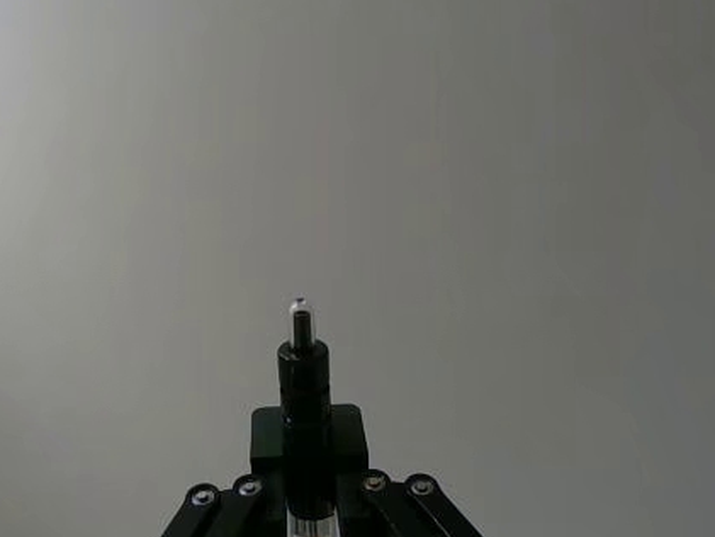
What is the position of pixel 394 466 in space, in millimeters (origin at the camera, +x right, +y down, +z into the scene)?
(22, 122, 425)

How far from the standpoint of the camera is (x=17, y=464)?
0.714 meters

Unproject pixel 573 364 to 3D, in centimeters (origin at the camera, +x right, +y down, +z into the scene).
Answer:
(10.0, 4.5, 32.9)

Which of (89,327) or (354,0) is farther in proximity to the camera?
(89,327)

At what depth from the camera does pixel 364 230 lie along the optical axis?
0.340 meters

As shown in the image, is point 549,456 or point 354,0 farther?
point 549,456

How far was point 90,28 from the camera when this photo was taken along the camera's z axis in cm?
34.4

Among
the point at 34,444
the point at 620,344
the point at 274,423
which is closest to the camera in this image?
the point at 274,423

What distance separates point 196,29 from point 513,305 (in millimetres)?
203

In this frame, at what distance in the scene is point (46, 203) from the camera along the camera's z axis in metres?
0.447

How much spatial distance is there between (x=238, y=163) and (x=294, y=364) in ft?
0.730

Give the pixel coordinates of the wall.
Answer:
(517, 155)

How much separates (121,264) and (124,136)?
0.103m

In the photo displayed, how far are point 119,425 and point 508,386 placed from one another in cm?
35.9

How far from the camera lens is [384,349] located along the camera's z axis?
1.235 feet

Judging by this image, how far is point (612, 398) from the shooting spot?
1.081 ft

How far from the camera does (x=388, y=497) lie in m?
0.146

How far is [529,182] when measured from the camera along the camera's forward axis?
0.289 meters
